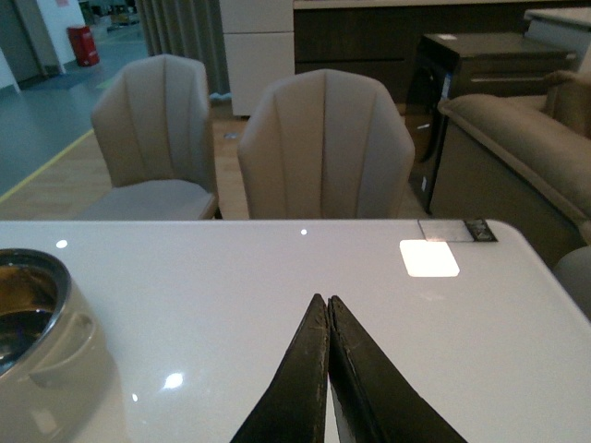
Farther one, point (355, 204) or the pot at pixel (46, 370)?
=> point (355, 204)
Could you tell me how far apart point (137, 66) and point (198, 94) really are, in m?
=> ~0.268 m
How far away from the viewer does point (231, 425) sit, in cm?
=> ~41.4 cm
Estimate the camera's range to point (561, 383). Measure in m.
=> ~0.465 m
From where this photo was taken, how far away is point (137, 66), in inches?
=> ~50.5 in
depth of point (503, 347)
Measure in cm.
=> ~50.9 cm
